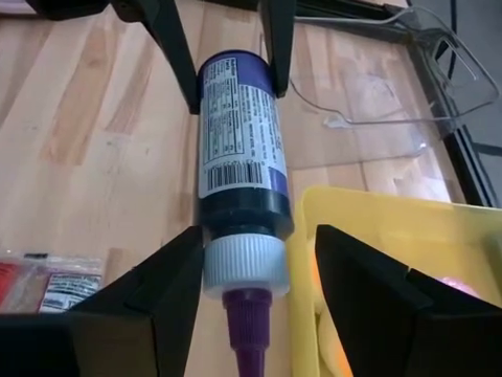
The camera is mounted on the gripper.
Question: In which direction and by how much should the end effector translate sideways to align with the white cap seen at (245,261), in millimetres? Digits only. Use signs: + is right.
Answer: -8

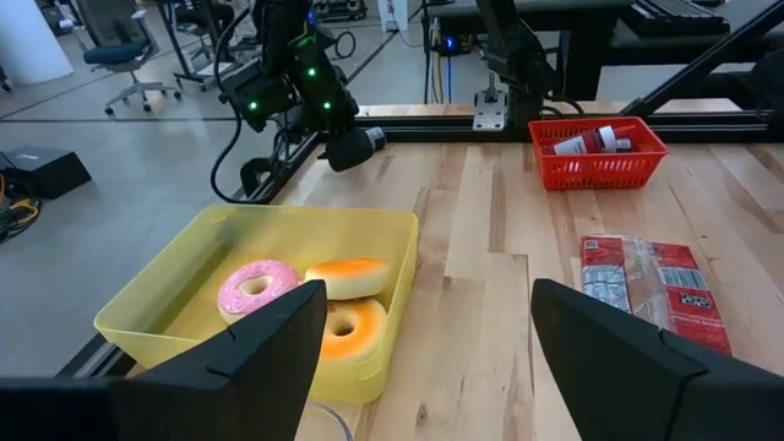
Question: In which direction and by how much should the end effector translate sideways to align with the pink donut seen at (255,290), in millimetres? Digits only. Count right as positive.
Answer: -155

